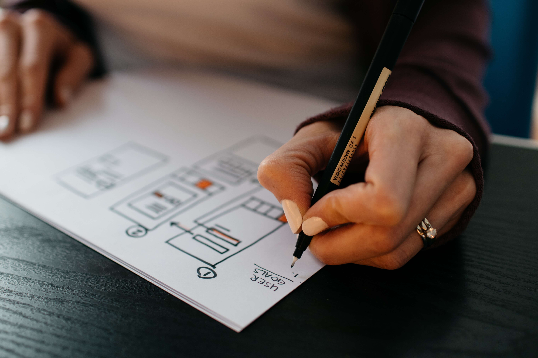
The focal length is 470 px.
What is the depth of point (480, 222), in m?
0.25
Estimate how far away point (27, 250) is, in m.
0.23
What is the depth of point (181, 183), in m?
0.28
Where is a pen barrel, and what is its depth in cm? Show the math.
Location: (362, 101)
Opposite edges: (295, 255), (411, 0)
Span in pixels = √((411 - 295)² + (255 - 0)²) = 280 px
True span ≈ 12.0 cm
Distance = focal length × true span / span in pixels = 470 × 12.0 / 280 = 20.1 cm
